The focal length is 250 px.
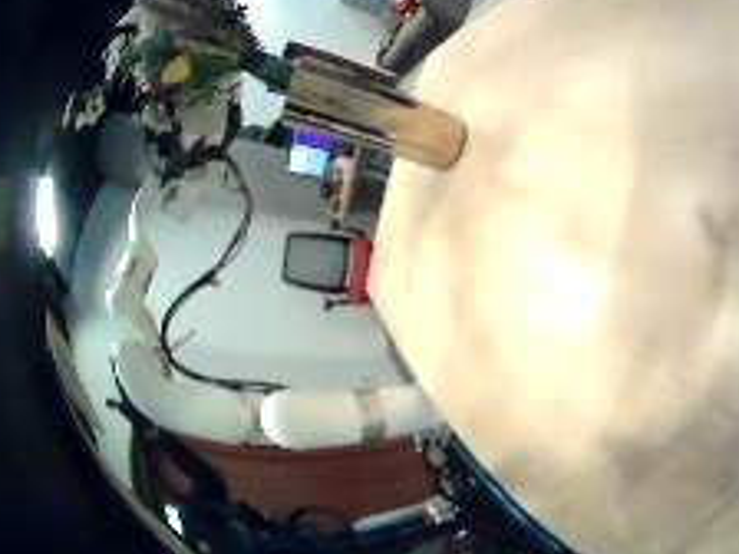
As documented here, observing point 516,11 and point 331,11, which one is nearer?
point 516,11

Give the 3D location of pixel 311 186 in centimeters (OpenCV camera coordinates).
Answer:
(-65.1, -90.8, 261.2)

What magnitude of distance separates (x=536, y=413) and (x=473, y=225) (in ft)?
0.80

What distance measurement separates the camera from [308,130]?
0.33m

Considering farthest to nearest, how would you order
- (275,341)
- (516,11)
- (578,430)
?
(275,341) > (516,11) > (578,430)

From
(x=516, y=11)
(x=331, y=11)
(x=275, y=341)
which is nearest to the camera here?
(x=516, y=11)

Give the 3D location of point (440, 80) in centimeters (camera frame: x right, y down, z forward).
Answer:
(13.0, -45.9, 45.5)

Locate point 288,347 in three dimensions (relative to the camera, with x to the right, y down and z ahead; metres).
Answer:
(-0.676, 0.576, 2.120)

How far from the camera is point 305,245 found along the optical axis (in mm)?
2016

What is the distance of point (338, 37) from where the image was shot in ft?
8.98

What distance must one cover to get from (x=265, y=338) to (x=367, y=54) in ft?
12.68

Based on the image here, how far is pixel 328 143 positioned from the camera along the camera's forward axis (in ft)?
6.03

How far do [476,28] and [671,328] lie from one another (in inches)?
24.49

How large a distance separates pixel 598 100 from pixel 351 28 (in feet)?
14.24

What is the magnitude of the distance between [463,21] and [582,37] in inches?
106.19

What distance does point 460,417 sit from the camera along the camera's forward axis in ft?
1.08

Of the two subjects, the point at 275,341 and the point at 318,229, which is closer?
the point at 275,341

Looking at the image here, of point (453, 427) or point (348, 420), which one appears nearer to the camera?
point (453, 427)

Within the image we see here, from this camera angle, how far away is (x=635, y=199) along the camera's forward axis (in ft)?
0.35

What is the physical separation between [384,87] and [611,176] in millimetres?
320

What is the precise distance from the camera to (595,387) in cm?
14.5

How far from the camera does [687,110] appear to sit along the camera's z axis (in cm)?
4.5

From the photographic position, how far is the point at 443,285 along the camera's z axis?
38.0cm
